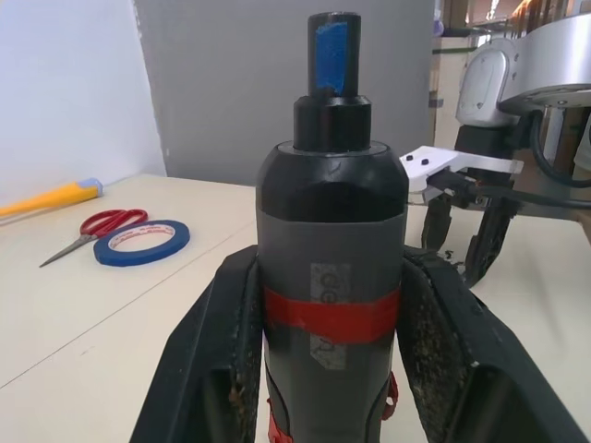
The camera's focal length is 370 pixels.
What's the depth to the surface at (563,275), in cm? Roughly 31.9cm from the viewpoint.
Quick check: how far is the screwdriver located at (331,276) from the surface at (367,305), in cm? Close to 1.0cm.
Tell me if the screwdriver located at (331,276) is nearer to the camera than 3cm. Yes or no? No.
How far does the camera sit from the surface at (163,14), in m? 0.675m or so.
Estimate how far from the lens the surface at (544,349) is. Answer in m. Approximately 0.243m.
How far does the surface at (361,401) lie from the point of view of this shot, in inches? The camera is 3.2in from the surface at (361,401).
